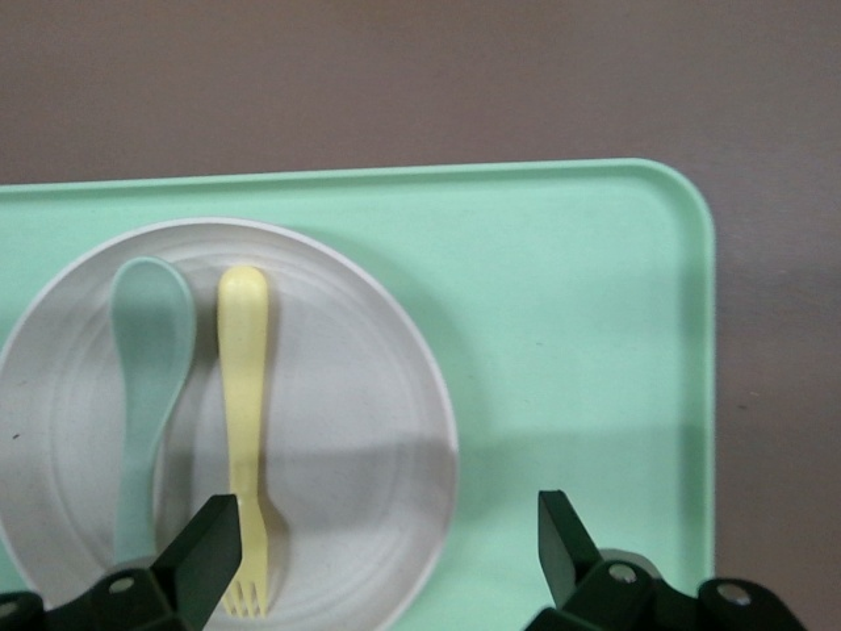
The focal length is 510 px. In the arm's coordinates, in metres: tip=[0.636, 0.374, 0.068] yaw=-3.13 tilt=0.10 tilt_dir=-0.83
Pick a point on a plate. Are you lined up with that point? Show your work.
Plate: pixel (342, 434)
Where the gripper would land: (407, 445)
Offset right in the picture ~ -0.029 m
Offset up in the picture ~ 0.005 m
Picture right, in the arm's axes = (cos(yaw), sin(yaw)) = (cos(-3.13), sin(-3.13)) = (-1.000, -0.012)
Picture up, in the arm's axes = (-sin(yaw), cos(yaw)) = (0.012, -1.000)
Move = offset right * picture right + offset up * picture up = -0.029 * (-1.000, -0.012) + 0.005 * (0.012, -1.000) = (0.029, -0.005) m
Goal = tip + move = (0.636, 0.374) + (0.029, -0.005) = (0.665, 0.369) m
Length of the move = sqrt(0.029**2 + (-0.005)**2) = 0.029 m
Lined up (within 0.02 m)? 0.029 >= 0.02, so no
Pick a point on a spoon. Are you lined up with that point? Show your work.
Spoon: pixel (142, 395)
Where the gripper would land: (407, 445)
Offset right in the picture ~ -0.113 m
Offset up in the picture ~ 0.025 m
Picture right, in the arm's axes = (cos(yaw), sin(yaw)) = (cos(-3.13), sin(-3.13)) = (-1.000, -0.012)
Picture up, in the arm's axes = (-sin(yaw), cos(yaw)) = (0.012, -1.000)
Move = offset right * picture right + offset up * picture up = -0.113 * (-1.000, -0.012) + 0.025 * (0.012, -1.000) = (0.113, -0.024) m
Goal = tip + move = (0.636, 0.374) + (0.113, -0.024) = (0.749, 0.350) m
Length of the move = sqrt(0.113**2 + (-0.024)**2) = 0.116 m
Lined up (within 0.02 m)? 0.116 >= 0.02, so no
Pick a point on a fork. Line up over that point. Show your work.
Fork: pixel (247, 421)
Where the gripper would land: (407, 445)
Offset right in the picture ~ -0.068 m
Offset up in the picture ~ 0.014 m
Picture right, in the arm's axes = (cos(yaw), sin(yaw)) = (cos(-3.13), sin(-3.13)) = (-1.000, -0.012)
Picture up, in the arm's axes = (-sin(yaw), cos(yaw)) = (0.012, -1.000)
Move = offset right * picture right + offset up * picture up = -0.068 * (-1.000, -0.012) + 0.014 * (0.012, -1.000) = (0.068, -0.013) m
Goal = tip + move = (0.636, 0.374) + (0.068, -0.013) = (0.704, 0.361) m
Length of the move = sqrt(0.068**2 + (-0.013)**2) = 0.069 m
Already lined up (within 0.02 m)? 0.069 >= 0.02, so no
